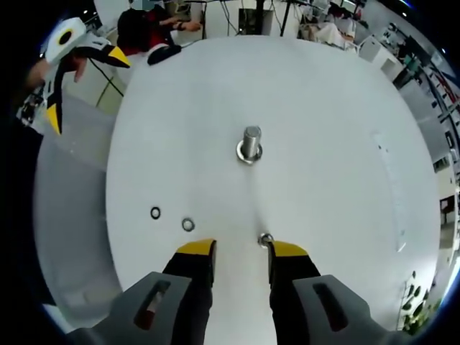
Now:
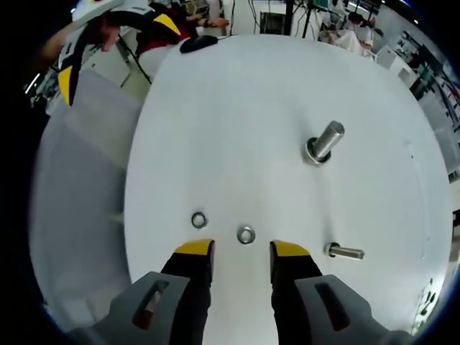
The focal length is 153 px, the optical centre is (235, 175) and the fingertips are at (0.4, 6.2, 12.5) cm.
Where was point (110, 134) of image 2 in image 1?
[91, 149]
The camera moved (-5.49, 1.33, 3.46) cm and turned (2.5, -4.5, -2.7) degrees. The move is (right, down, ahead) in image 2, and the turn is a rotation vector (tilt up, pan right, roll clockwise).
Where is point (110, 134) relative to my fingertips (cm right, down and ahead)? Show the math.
Match in image 1: (91, 149)
Lens distortion: too large to triangulate
Depth ≈ 18.5 cm
Right of the camera ≈ -20.8 cm
Down from the camera ≈ -6.8 cm
From the fingertips = (right, down, depth) - fingertips = (-20.8, -6.8, 18.5) - (0.4, 6.2, 12.5) = (-21.2, -13.0, 6.0) cm
Would closing now pinch that exact spot? no
